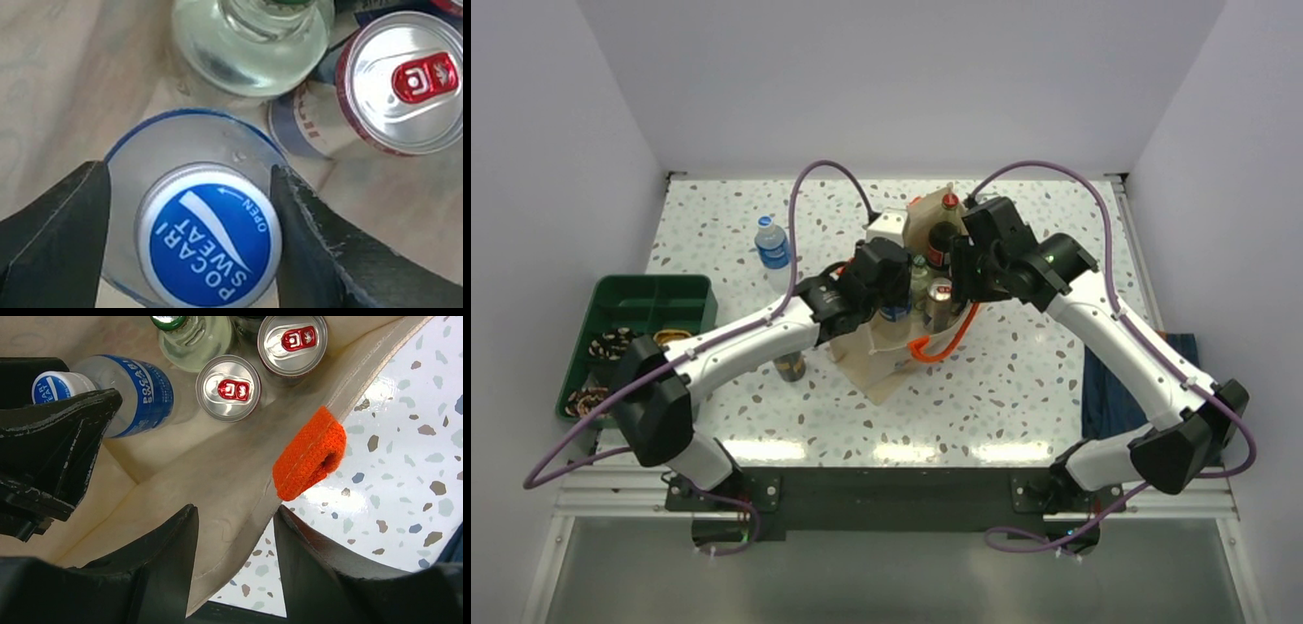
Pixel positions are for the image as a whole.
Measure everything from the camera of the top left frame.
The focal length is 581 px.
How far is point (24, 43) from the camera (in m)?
0.138
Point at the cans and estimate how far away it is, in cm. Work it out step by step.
Pixel: (416, 79)
Edge pixels: (371, 23), (377, 146)
Apparent size = √((377 - 371)² + (146 - 23)²) = 123 px
Real size ≈ 4.4 cm
Depth = focal length · real size / apparent size = 581 · 4.4 / 123 = 20.8 cm
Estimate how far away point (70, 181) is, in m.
0.127
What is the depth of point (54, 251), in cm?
9.6
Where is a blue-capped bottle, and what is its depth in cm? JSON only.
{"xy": [209, 243], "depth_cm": 11.1}
